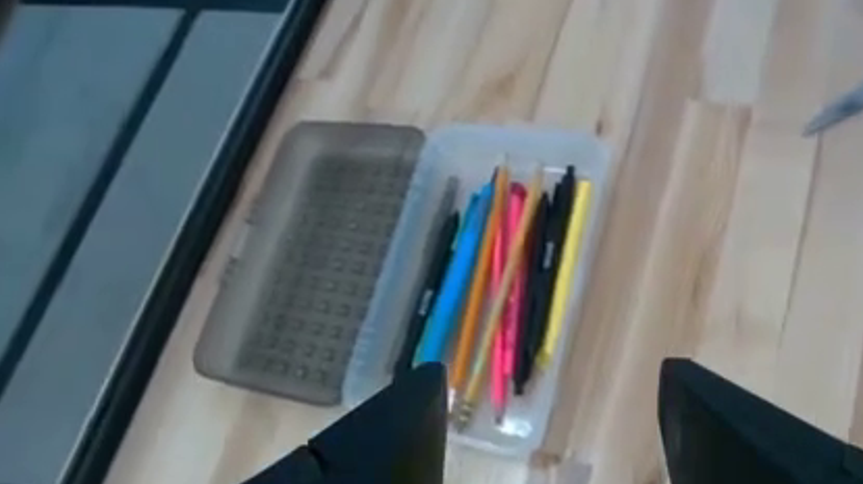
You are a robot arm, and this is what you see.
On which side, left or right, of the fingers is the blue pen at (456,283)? Left
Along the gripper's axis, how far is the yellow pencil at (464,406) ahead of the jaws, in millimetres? About 286 mm
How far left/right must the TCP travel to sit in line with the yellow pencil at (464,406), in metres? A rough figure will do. Left 0.03 m
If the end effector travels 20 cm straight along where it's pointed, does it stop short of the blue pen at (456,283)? Yes
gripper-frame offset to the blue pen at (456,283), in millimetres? Left 38 mm, down 105 mm, forward 332 mm
